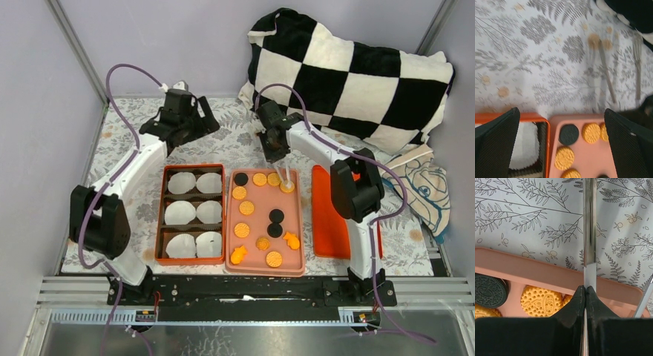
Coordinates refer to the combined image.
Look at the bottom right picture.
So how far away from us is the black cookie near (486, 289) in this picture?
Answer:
Approximately 18.9 centimetres
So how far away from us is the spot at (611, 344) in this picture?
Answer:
Approximately 2.9 centimetres
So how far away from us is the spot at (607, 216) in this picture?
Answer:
Approximately 17.0 centimetres
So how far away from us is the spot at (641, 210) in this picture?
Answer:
Approximately 16.2 centimetres
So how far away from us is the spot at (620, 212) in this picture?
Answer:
Approximately 16.6 centimetres
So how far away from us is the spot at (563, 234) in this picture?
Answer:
Approximately 18.5 centimetres
